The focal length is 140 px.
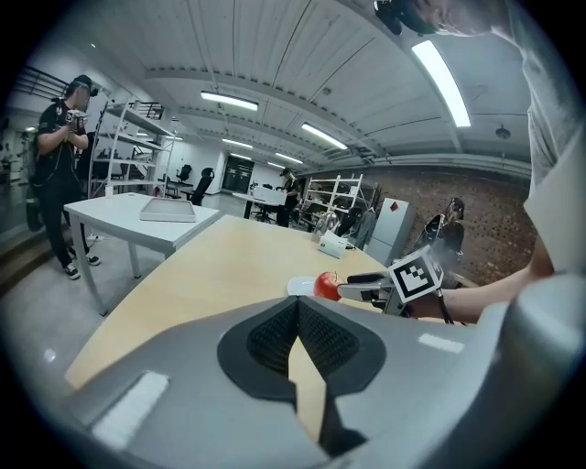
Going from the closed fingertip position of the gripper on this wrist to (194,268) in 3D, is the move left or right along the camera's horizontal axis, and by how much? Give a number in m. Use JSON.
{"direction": "left", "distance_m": 0.267}

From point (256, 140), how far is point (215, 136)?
61.88 inches

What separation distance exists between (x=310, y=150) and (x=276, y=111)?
6.554 ft

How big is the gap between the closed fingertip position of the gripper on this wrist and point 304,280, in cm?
30.3

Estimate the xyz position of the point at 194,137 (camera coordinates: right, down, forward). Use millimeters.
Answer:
(-4020, -3719, 4210)

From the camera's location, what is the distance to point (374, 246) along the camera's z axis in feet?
8.084

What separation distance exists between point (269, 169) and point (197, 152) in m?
3.097

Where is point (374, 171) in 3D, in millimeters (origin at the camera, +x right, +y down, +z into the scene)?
(2182, -1612, 3335)

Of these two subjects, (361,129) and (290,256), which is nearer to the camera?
(290,256)

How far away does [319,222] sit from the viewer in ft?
2.894

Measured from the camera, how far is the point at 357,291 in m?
0.239

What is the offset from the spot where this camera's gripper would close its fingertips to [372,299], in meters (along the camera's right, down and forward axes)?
(0.140, 0.080, 0.117)

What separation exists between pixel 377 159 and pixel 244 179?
440.9cm

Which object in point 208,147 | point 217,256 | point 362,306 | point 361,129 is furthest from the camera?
point 208,147

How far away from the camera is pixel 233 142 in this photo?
13.962ft

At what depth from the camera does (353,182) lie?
3341 mm

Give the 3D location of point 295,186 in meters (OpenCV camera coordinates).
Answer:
(0.012, -0.842, 2.576)

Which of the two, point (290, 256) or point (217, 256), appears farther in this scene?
point (290, 256)

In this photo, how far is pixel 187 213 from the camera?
0.622 meters

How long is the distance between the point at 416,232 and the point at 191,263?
10.774 ft

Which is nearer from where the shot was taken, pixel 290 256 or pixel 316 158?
pixel 290 256

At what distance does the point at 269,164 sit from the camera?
4.959 m

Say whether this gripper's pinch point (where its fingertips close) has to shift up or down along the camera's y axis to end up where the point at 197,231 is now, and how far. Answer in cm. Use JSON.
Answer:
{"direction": "up", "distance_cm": 4.9}

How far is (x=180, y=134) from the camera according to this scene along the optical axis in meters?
3.951

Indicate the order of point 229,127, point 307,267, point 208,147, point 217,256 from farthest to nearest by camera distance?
point 208,147, point 229,127, point 307,267, point 217,256

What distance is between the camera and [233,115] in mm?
3013

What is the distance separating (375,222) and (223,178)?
5.134 m
